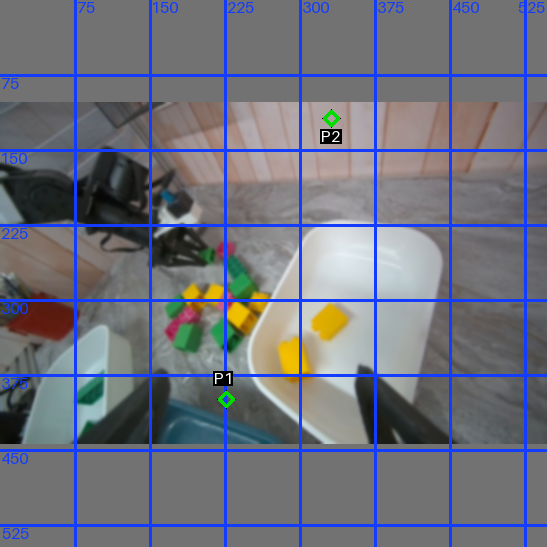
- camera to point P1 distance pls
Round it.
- 11 inches
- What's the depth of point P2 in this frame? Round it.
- 16 inches
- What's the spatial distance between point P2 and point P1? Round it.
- 21 inches
